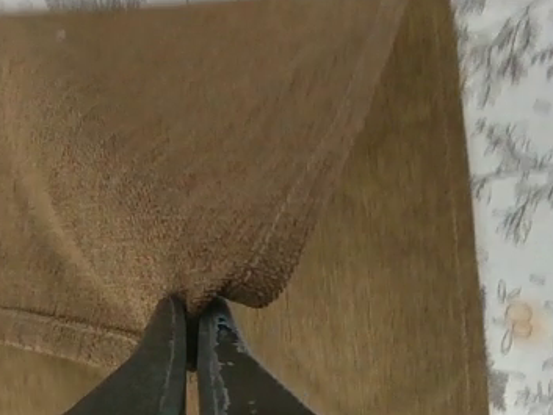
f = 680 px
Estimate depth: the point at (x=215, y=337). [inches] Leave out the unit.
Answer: 4.5
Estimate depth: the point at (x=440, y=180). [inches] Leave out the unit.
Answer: 10.5
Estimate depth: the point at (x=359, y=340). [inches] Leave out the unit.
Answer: 10.9
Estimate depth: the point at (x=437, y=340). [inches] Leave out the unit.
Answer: 10.7
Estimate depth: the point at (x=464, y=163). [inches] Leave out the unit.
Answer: 10.5
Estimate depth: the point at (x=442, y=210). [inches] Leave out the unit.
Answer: 10.6
